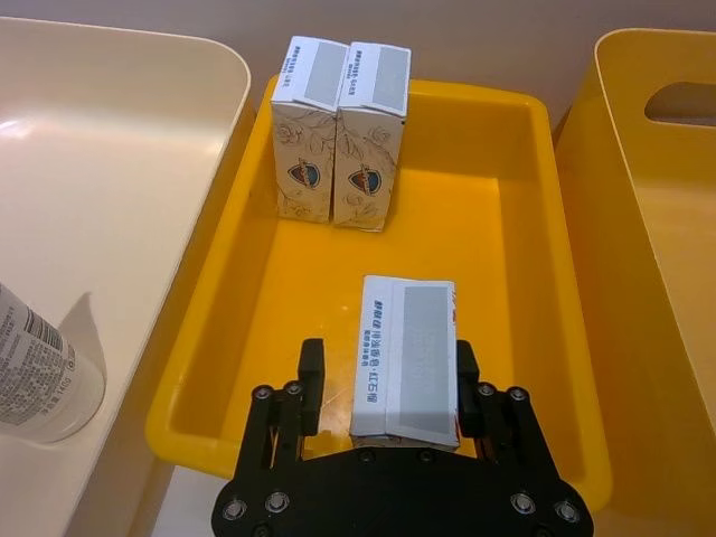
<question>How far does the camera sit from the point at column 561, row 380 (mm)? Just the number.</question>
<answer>195</answer>
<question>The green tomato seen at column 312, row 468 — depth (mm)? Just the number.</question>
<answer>green tomato not found</answer>
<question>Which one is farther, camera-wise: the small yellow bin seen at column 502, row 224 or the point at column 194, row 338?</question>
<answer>small yellow bin seen at column 502, row 224</answer>
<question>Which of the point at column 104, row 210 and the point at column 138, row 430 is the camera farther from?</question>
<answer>point at column 104, row 210</answer>
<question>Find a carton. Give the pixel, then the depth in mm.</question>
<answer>column 407, row 347, 155 mm</answer>
